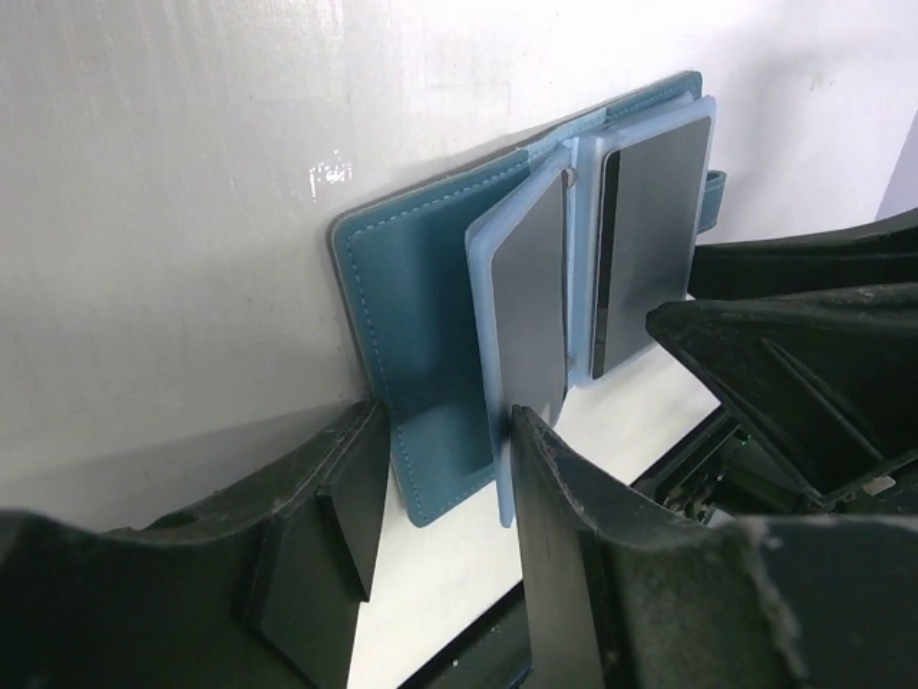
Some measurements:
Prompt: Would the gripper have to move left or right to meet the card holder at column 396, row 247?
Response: Left.

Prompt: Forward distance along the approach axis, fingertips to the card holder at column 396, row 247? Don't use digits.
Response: Two centimetres.

